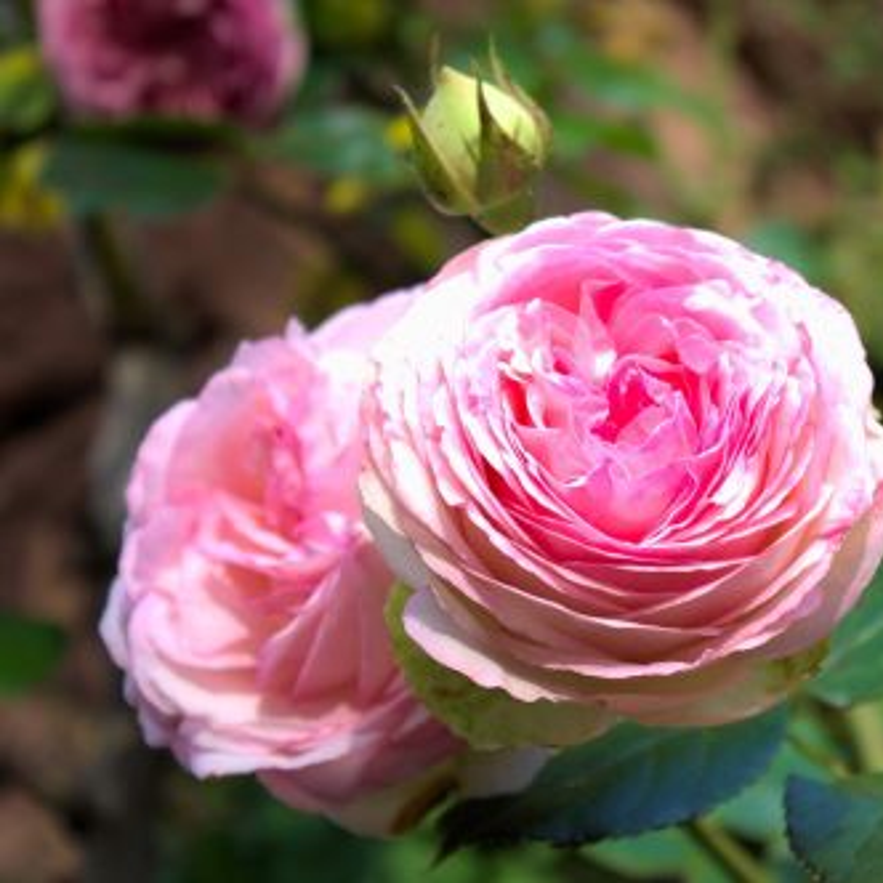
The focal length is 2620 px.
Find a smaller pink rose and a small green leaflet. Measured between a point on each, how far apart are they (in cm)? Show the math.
Smaller pink rose: at (272, 589), depth: about 43.5 cm
Small green leaflet: at (623, 785), depth: about 44.6 cm
Offset in the image plane: about 6.7 cm
Depth offset = 44.6 - 43.5 = 1.1 cm
Total distance = sqrt(offset in the image plane^2 + depth offset^2) = sqrt(6.7^2 + 1.1^2) = 6.8 cm
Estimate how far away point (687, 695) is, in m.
0.40
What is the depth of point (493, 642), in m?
0.39
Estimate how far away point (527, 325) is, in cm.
40.5
